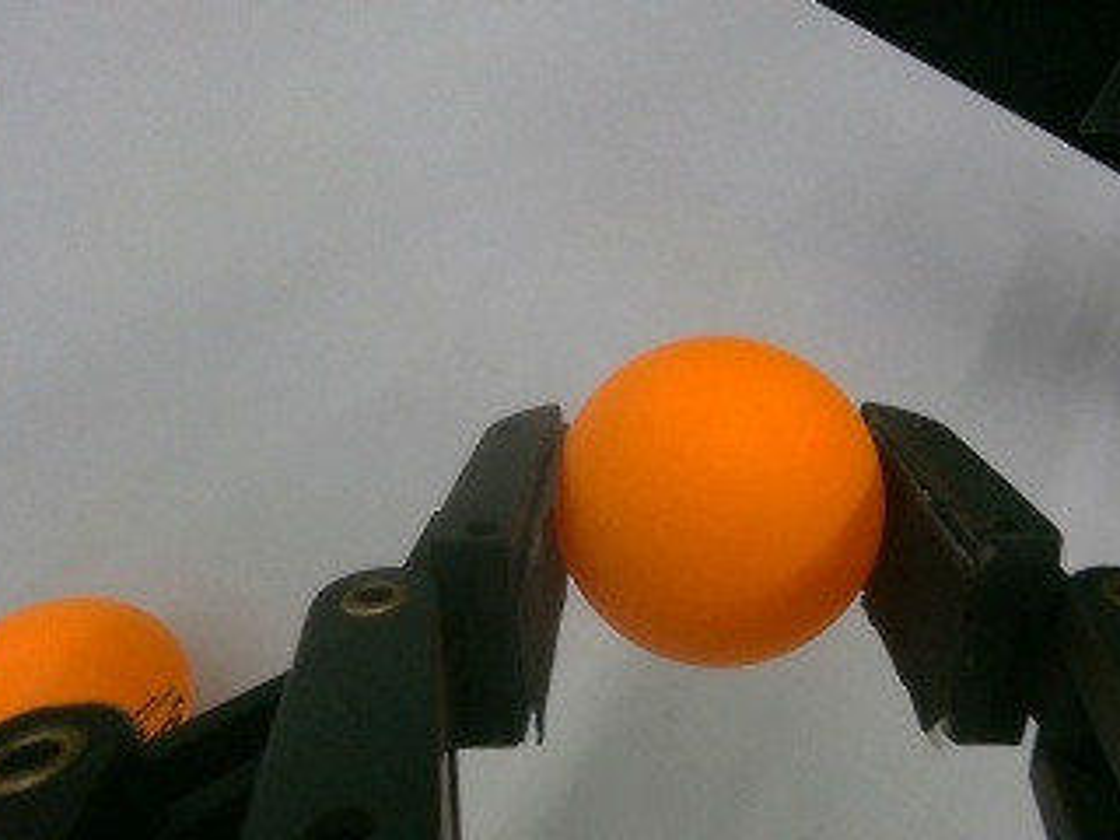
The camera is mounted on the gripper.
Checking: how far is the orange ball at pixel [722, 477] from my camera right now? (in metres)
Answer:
0.071m
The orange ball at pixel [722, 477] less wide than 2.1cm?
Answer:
No
